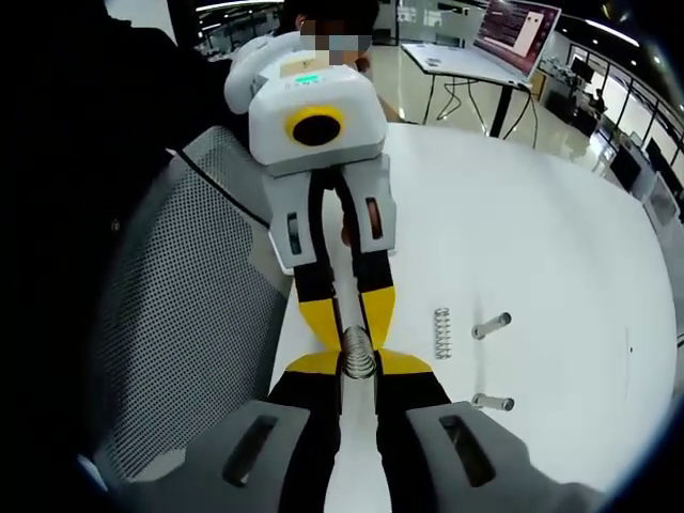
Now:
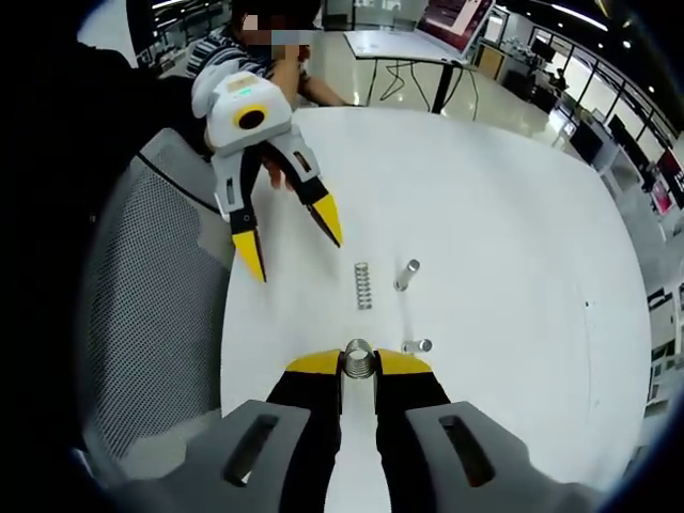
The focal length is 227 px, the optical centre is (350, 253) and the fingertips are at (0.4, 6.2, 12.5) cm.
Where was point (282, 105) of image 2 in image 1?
[373, 112]
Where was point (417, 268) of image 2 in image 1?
[508, 322]
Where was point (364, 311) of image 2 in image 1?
[442, 360]
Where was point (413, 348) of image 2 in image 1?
[488, 403]
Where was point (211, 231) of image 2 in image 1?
[264, 252]
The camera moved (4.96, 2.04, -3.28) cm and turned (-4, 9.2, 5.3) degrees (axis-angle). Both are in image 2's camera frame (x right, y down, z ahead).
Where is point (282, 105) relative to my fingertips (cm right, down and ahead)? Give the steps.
In image 1: (373, 112)
Lens distortion: too large to triangulate
Estimated depth: about 15.0 cm
Right of the camera: about -5.5 cm
Down from the camera: about -12.1 cm
From the fingertips = (right, down, depth) - fingertips = (-5.5, -12.1, 15.0) - (0.4, 6.2, 12.5) = (-5.9, -18.3, 2.5) cm
Would closing now pinch that exact spot? no
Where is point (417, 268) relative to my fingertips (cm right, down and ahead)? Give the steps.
In image 1: (508, 322)
Lens distortion: too large to triangulate
Estimated depth: about 20.4 cm
Right of the camera: about 6.2 cm
Down from the camera: about 1.4 cm
From the fingertips = (right, down, depth) - fingertips = (6.2, 1.4, 20.4) - (0.4, 6.2, 12.5) = (5.8, -4.8, 7.9) cm
Would closing now pinch that exact spot? no
